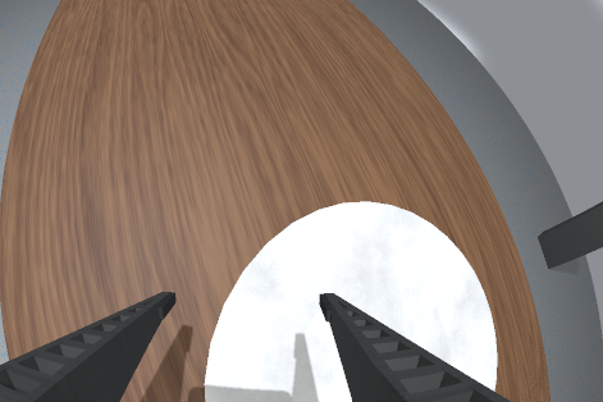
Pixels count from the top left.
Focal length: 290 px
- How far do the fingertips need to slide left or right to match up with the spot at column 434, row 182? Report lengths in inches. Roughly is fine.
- Right by 7in.
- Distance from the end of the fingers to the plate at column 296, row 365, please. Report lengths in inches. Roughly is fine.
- Around 3in.
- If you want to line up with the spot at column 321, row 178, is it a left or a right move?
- Right.
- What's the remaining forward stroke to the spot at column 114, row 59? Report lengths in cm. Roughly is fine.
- Around 14cm.
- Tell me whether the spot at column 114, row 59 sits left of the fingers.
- Yes.
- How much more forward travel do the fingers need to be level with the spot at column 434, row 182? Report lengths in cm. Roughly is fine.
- Around 17cm.
